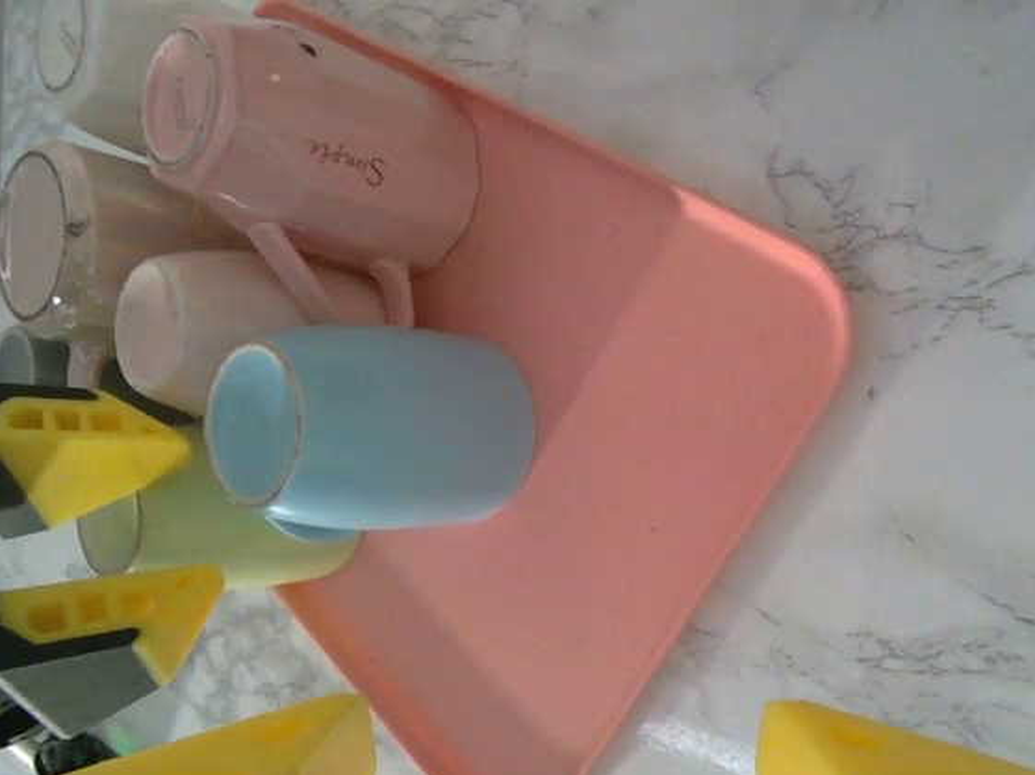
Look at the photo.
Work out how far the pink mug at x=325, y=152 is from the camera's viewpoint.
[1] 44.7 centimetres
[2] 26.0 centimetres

2

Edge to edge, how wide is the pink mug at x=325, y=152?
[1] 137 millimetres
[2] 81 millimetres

2

